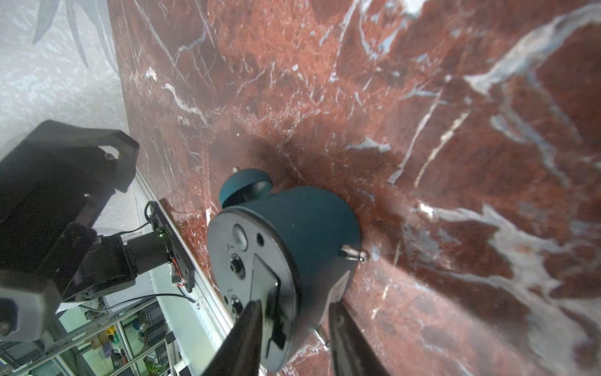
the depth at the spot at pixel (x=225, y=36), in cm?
I'd estimate 16.1 cm.

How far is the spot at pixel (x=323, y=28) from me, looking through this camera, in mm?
Roughly 105 mm from the viewpoint.

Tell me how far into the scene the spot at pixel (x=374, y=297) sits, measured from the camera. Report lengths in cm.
Somewhere near 11.9 cm.

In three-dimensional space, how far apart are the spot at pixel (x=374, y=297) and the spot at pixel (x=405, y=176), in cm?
6.7 cm

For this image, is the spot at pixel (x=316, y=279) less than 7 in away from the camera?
yes

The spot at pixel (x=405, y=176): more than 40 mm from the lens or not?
yes

